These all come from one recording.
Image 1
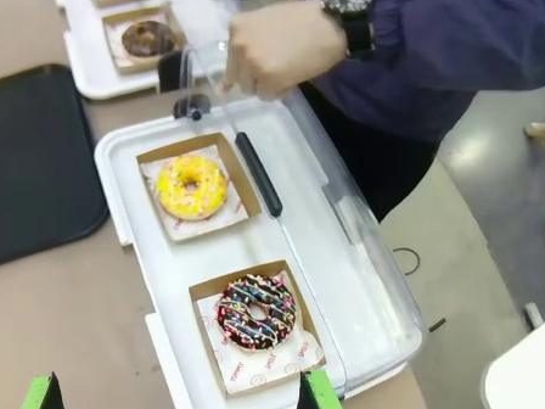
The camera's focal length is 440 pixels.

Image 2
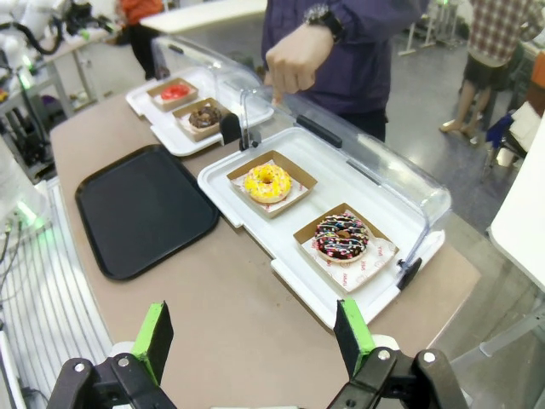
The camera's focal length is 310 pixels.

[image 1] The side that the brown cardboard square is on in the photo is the left.
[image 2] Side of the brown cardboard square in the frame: left.
